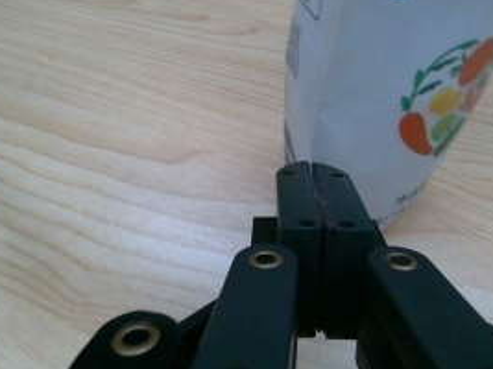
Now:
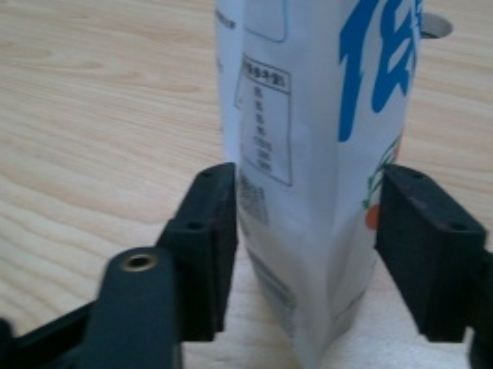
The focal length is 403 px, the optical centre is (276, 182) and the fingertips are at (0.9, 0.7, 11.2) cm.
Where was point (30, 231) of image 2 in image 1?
[30, 172]
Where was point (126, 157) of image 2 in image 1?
[133, 91]
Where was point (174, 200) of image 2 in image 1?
[194, 138]
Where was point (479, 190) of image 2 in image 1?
out of view
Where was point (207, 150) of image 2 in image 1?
[225, 84]
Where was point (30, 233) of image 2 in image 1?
[30, 174]
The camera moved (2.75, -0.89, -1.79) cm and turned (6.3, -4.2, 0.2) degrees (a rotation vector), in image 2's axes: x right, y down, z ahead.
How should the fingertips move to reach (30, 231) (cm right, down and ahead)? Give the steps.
In image 1: (30, 172)
Lens distortion: small
With the camera's turn undone = (30, 172) rotated by (-6.3, 4.2, -0.2) degrees = (68, 217)
Parallax in x = 68 − 30 = 38 px
Pixels from centre = 68 − 276 = -208 px
Depth = (focal length × move right − pixels from centre × move ahead) / parallax = (403 × 2.75 − (-208) × (-1.79)) / 38 = (1108.25 − 372.32) / 38 = 735.93 / 38 = 19.4 cm
Right of the camera ≈ -12.0 cm
Down from the camera ≈ 2.4 cm
From the fingertips = (right, down, depth) − fingertips = (-12.0, 2.4, 19.4) − (0.9, 0.7, 11.2) = (-12.9, 1.7, 8.2) cm
Between the fingers? no
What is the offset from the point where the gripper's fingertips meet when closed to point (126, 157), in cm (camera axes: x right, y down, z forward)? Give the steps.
In image 1: (133, 91)
Lens distortion: small
With the camera's turn undone = (133, 91) rotated by (-6.3, 4.2, -0.2) degrees = (168, 139)
Parallax in x = 168 − 126 = 42 px
Pixels from centre = 168 − 276 = -108 px
Depth = (focal length × move right − pixels from centre × move ahead) / parallax = (403 × 2.75 − (-108) × (-1.79)) / 42 = (1108.25 − 193.32) / 42 = 914.93 / 42 = 21.8 cm
Right of the camera = (x − centre x) × depth / focal length = (126 − 276) × 21.8 / 403 = -8.1 cm
Down from the camera = (y − centre y) × depth / focal length = (157 − 182) × 21.8 / 403 = -1.4 cm
From the fingertips = (right, down, depth) − fingertips = (-8.1, -1.4, 21.8) − (0.9, 0.7, 11.2) = (-9.0, -2.1, 10.6) cm
Between the fingers? no
